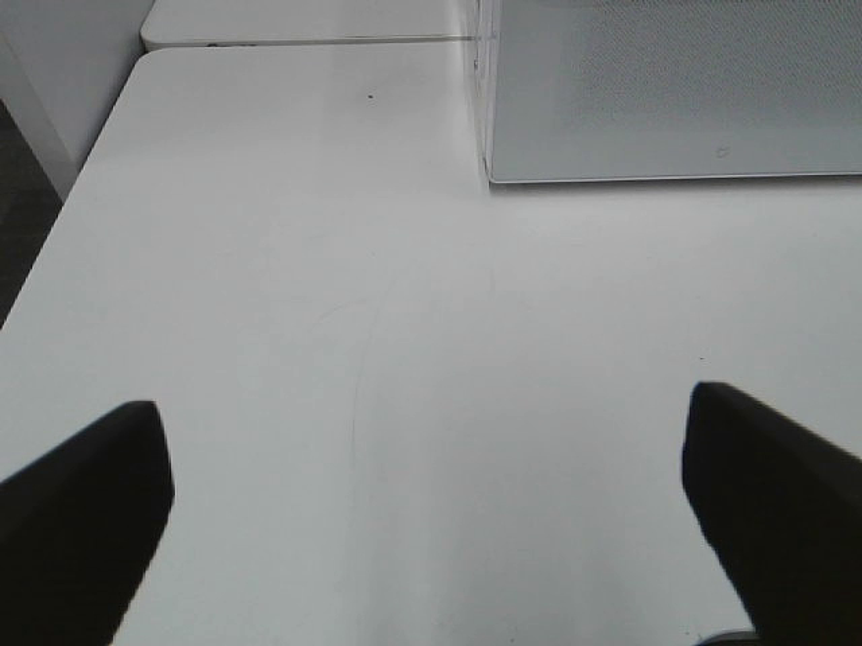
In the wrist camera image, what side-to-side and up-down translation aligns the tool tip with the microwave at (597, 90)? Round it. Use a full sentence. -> Before approaching the microwave, the arm must first move 12 cm to the right and 4 cm up.
